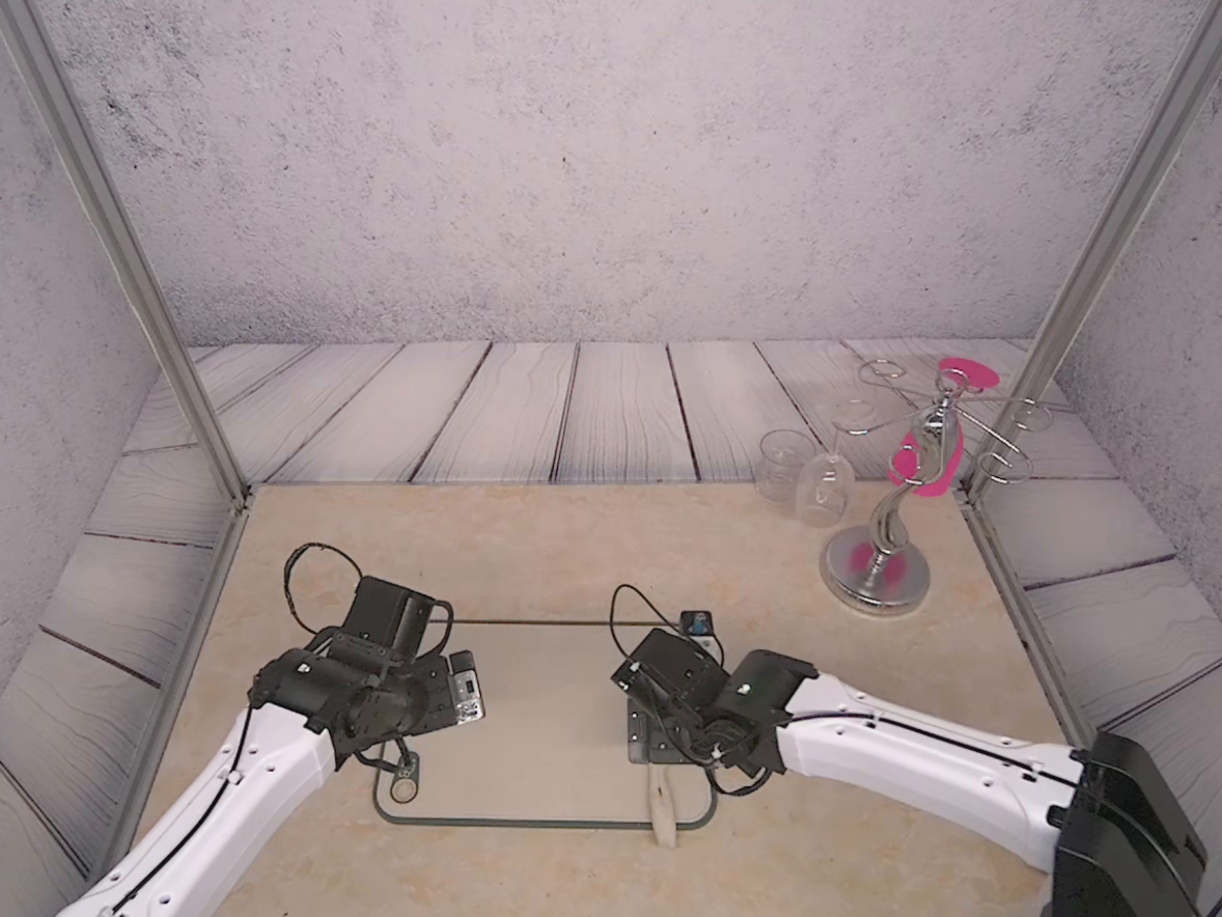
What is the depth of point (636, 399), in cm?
115.2
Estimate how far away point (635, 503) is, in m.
1.218
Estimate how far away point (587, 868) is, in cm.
85.9
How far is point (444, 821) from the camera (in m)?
0.891
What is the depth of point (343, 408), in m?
1.165
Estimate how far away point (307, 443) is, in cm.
121.5
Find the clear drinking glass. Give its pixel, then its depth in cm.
(779, 451), 121.9 cm
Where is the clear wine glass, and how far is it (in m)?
(824, 484), 1.037 m
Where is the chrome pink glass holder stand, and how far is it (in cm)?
(864, 571), 111.8 cm
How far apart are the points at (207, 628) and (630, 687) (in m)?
0.680
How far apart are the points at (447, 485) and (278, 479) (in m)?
0.277
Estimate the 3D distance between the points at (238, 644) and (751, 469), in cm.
80.7
